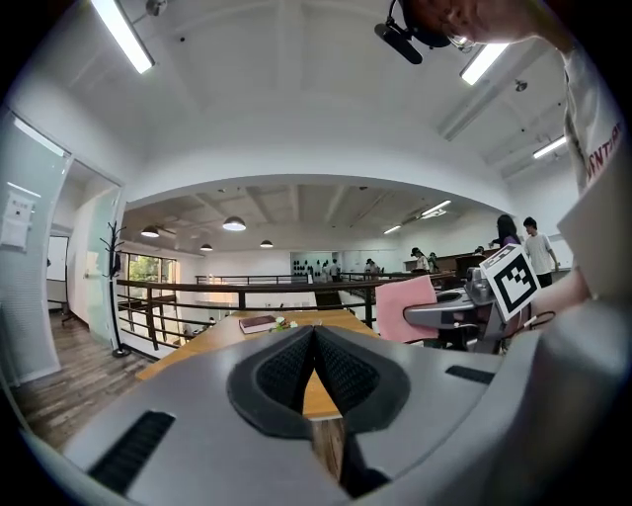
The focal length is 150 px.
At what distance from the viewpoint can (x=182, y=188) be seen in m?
1.34

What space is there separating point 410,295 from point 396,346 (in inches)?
7.12

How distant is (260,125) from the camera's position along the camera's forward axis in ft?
4.98

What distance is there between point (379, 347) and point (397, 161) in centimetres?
223.3

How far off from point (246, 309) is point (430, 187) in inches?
102.59

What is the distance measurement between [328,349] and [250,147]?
2.04m

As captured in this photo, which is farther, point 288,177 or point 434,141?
point 434,141

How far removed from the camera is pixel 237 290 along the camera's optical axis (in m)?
1.31

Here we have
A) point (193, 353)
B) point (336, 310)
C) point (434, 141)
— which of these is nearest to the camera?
point (193, 353)

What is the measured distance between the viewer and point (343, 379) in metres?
0.07

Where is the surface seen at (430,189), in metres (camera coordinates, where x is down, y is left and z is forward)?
(-0.864, -1.562, 1.597)

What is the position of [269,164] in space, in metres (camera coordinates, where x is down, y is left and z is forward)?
(-0.965, 0.474, 1.433)

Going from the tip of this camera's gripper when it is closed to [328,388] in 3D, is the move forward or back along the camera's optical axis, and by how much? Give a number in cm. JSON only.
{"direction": "back", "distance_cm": 3.1}

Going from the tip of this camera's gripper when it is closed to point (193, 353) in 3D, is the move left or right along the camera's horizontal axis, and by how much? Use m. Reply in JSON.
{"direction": "left", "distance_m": 0.519}

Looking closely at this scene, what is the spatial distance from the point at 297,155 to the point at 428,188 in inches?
67.16

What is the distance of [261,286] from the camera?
1345mm

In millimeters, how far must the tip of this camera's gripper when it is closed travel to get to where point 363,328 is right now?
855

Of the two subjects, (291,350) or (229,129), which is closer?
(291,350)

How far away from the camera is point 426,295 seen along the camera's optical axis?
0.631 ft

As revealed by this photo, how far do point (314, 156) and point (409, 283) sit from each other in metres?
1.71

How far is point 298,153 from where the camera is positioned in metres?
1.48

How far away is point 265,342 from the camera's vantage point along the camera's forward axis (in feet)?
0.24

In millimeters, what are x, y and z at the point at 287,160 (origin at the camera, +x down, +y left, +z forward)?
(-1017, 274, 1457)

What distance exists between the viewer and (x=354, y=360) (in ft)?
0.20

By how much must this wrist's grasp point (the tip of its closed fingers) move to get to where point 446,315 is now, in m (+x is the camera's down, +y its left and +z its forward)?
(0.028, -0.167, 0.038)

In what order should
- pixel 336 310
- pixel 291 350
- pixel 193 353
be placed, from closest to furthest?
1. pixel 291 350
2. pixel 193 353
3. pixel 336 310

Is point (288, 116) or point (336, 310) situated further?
point (288, 116)
